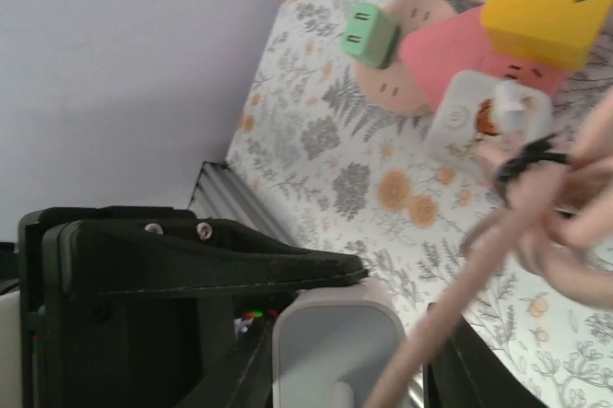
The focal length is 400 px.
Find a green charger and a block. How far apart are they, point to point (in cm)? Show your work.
Green charger: pixel (371, 34), depth ≈ 31.3 cm
Block: pixel (545, 13), depth ≈ 20.6 cm
Offset in the image plane ≈ 8.5 cm
Depth offset = 31.3 - 20.6 = 10.7 cm
Straight-line distance = √(offset in the image plane² + depth offset²) = √(8.5² + 10.7²) = 13.7 cm
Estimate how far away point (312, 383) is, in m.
0.082
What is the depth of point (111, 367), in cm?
11.7
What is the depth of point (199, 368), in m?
0.144
